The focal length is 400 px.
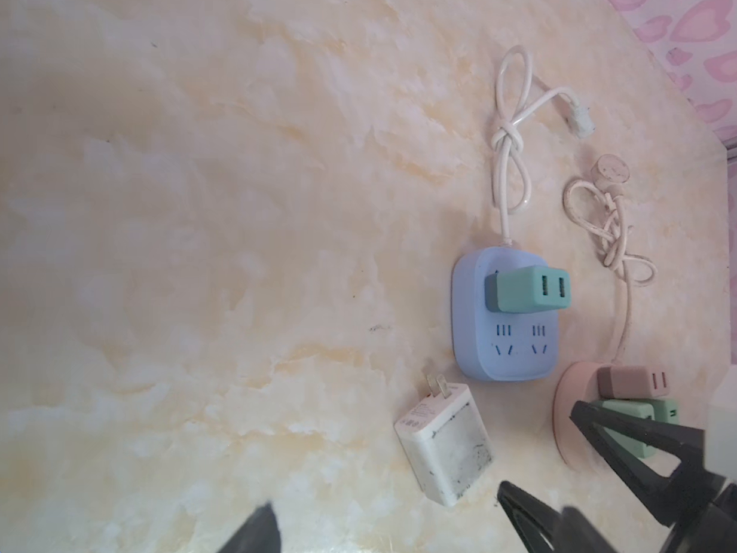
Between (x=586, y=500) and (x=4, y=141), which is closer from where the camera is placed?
(x=4, y=141)

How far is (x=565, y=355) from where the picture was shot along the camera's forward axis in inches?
14.71

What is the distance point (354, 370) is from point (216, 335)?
3.38 inches

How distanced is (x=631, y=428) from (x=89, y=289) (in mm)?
273

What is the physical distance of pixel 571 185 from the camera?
40.6 cm

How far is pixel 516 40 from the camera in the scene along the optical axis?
15.66 inches

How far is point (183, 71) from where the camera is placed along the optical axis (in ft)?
0.79

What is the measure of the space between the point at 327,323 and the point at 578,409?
158 millimetres

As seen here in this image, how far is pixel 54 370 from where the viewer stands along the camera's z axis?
7.67 inches

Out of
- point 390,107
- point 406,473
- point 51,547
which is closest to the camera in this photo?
point 51,547

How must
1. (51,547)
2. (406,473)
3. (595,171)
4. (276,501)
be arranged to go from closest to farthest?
(51,547) → (276,501) → (406,473) → (595,171)

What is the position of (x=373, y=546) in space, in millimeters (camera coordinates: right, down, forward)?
(4, 164, 252)

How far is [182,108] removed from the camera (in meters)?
0.24

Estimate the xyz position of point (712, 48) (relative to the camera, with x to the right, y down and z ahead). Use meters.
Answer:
(0.505, -0.313, 0.550)

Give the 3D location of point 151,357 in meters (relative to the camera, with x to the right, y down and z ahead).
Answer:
(-0.107, 0.039, 0.213)

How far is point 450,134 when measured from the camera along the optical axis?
33.5cm

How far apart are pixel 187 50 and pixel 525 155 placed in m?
0.29

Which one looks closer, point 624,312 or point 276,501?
point 276,501

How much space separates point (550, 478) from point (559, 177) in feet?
0.92

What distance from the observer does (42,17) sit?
0.703 feet

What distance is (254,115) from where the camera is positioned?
0.26 m

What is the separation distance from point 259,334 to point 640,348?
1.452 ft
